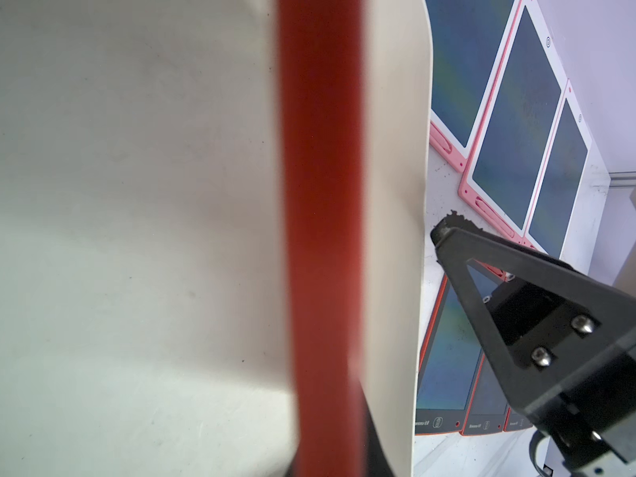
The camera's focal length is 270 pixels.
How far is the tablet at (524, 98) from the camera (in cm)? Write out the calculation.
True span ≈ 29.1 cm
Edges: (489, 221), (546, 26)
Apparent span = √((546 - 489)² + (221 - 26)²) = 203 px
Distance from the camera = focal length × true span / apparent span = 270 × 29.1 / 203 = 38.7 cm
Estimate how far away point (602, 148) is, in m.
0.646
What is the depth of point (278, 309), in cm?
20.0
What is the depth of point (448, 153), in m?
0.293
